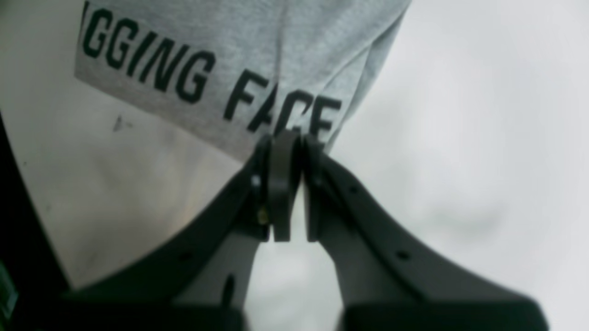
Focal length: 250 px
Give the depth of the point at column 102, row 250 relative to the camera. Round it. Answer: Approx. 20 cm
How much distance separates the camera from the point at column 96, row 225? Round it. Answer: Approx. 20 cm
From the camera, how far is the point at column 99, row 210? Round it. Answer: Approx. 20 cm
